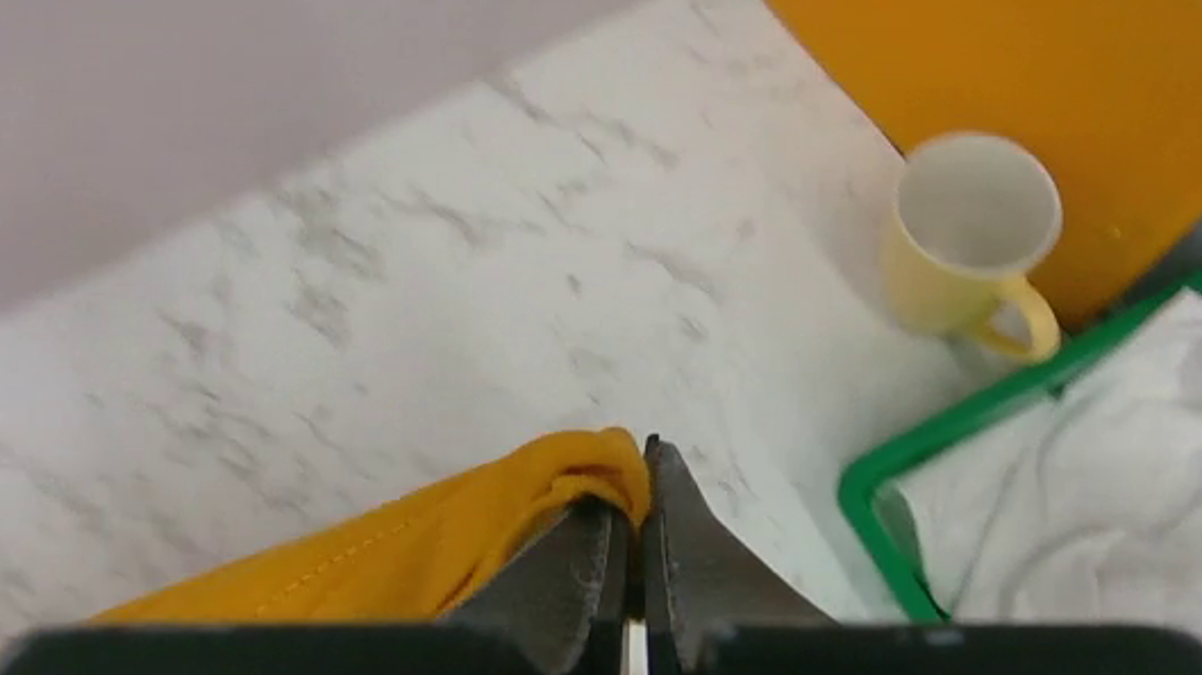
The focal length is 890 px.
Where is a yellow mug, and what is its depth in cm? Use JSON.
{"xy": [975, 221], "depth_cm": 47.9}
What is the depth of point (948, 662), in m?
0.033
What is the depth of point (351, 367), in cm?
53.8
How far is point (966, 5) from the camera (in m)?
0.465
